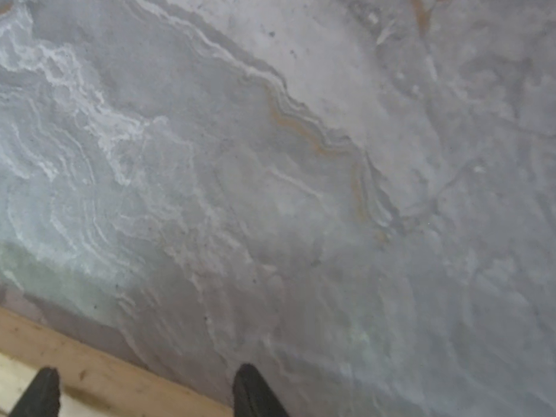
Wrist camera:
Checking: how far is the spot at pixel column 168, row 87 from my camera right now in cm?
10.8 centimeters
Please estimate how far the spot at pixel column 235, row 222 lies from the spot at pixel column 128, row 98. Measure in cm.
4.6 centimeters
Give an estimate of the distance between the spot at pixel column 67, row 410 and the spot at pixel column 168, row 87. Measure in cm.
8.6 centimeters
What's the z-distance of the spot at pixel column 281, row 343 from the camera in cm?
12.0 centimeters
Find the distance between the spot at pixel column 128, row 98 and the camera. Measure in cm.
10.7 centimeters
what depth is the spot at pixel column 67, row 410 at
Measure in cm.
9.7 centimeters
